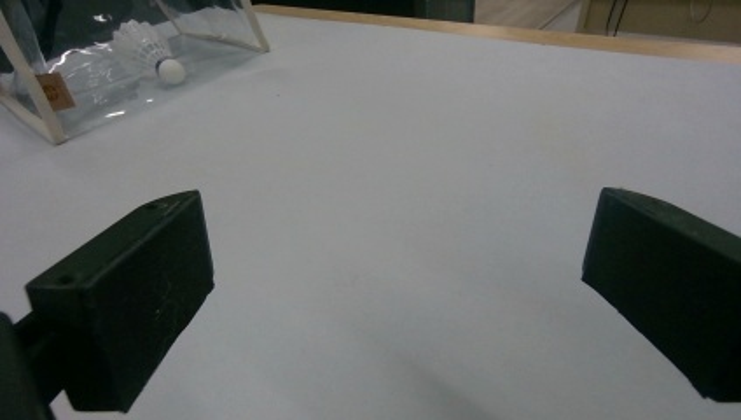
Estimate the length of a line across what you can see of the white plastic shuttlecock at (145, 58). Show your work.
Actual size ~ 4.9 cm
Edge pixels: (134, 70), (165, 39)
Apparent size = sqrt((165 - 134)**2 + (70 - 39)**2) = 44 px
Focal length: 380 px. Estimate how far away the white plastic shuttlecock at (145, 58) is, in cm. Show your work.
Distance = focal length * actual size / apparent size = 380 * 4.9 / 44 = 42.3 cm
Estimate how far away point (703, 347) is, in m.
0.065
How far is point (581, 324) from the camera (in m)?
0.159
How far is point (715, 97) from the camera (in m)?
0.275
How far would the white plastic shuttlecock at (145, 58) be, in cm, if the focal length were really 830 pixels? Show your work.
Distance = focal length * actual size / apparent size = 830 * 4.9 / 44 = 92.4 cm
